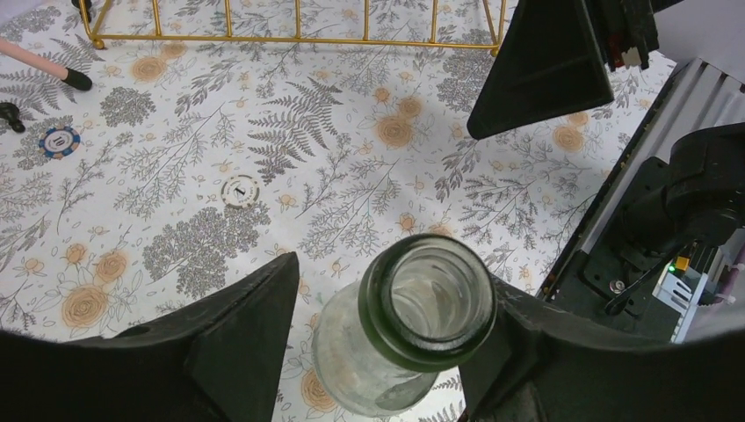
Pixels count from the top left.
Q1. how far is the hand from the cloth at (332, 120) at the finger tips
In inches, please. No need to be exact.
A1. Approximately 13in.

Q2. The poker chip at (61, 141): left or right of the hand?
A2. Left.

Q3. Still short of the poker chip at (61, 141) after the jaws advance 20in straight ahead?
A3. Nope.

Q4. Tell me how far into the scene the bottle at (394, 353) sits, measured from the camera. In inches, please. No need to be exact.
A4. Approximately 3in.

